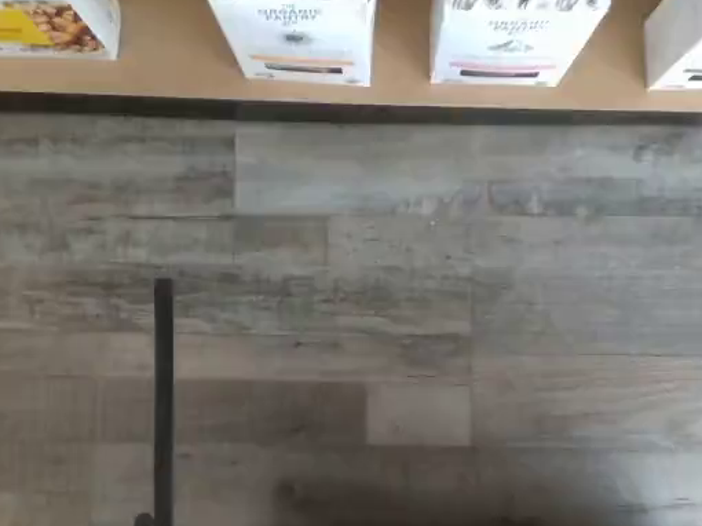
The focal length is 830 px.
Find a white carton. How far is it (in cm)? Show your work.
Location: (293, 19)
Opposite edges: (219, 26), (373, 26)
Apparent span = 373 - 219 = 154 px
Actual span ≈ 12.3 cm
Depth = focal length * actual span / apparent span = 830 * 12.3 / 154 = 66.3 cm
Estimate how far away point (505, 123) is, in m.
0.856
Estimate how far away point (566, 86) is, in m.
0.789
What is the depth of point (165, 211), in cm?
86.3
